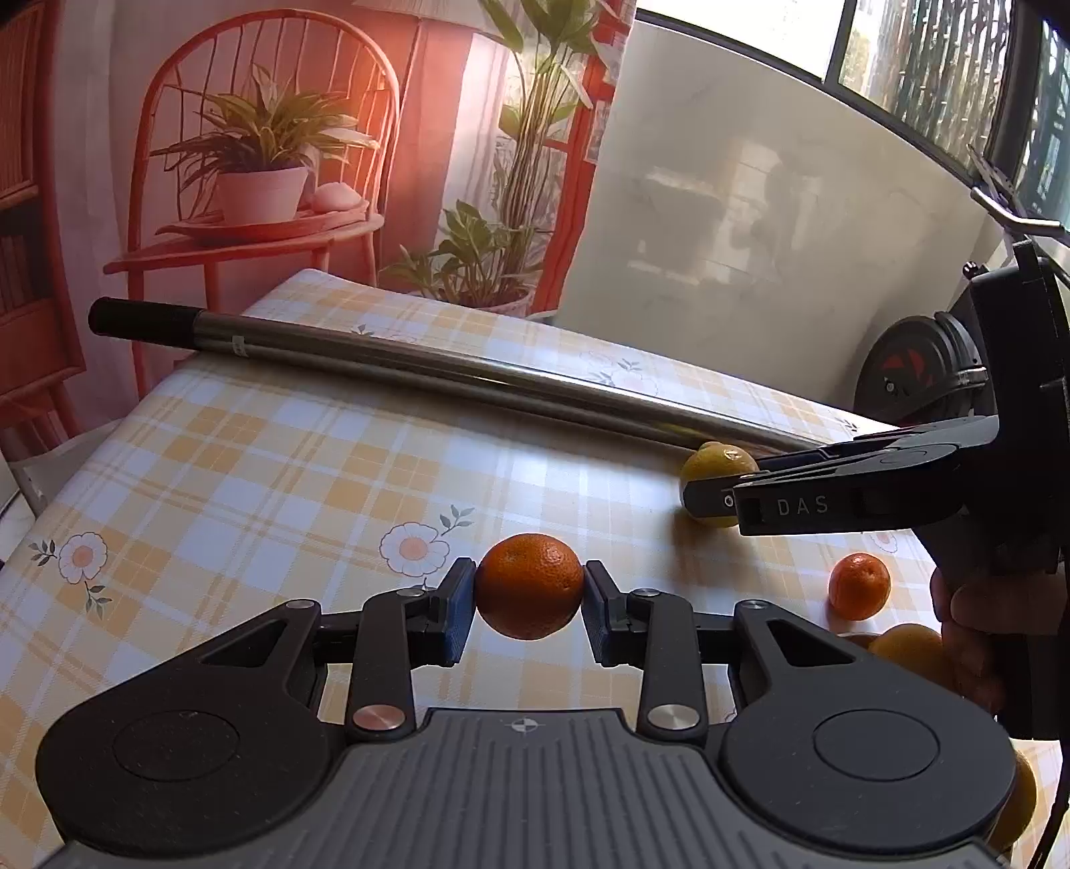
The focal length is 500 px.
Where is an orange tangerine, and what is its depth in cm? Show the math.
Pixel: (529, 569)
Edge pixels: (529, 533), (529, 640)
Apparent size = 640 - 533 = 107 px
Actual size: about 3.1 cm
Distance from the camera = focal length * actual size / apparent size = 500 * 3.1 / 107 = 14.5 cm
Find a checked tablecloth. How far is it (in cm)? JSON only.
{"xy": [268, 468], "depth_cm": 23.4}
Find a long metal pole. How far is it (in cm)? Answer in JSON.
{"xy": [469, 375], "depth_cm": 30.1}
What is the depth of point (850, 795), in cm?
3.8
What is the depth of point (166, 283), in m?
0.56
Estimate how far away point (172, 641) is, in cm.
15.1
